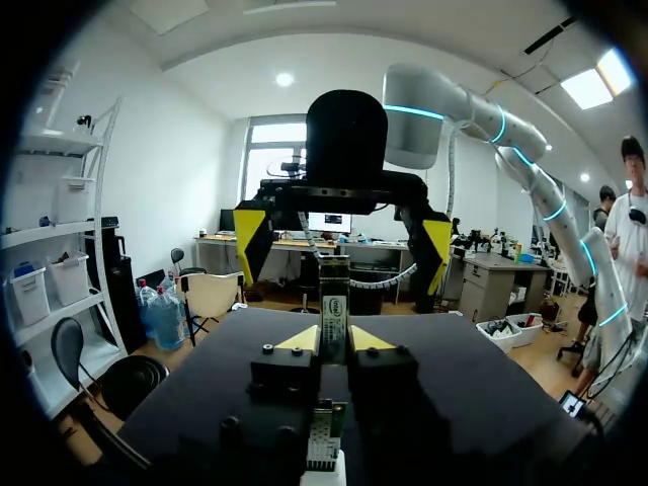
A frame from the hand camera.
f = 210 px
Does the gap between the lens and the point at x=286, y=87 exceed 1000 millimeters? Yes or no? Yes
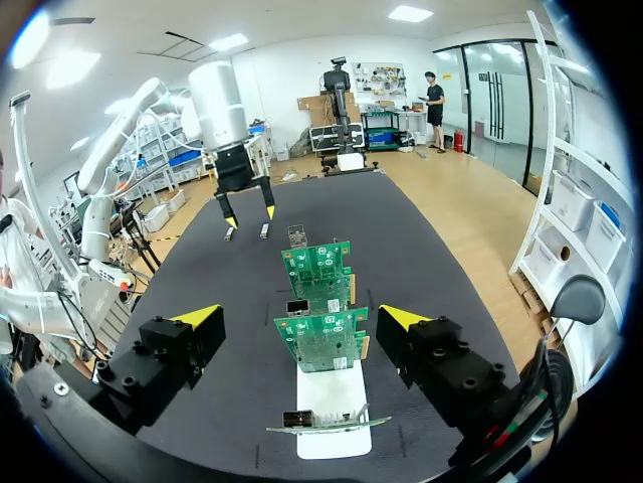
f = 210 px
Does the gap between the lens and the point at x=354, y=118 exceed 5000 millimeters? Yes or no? No
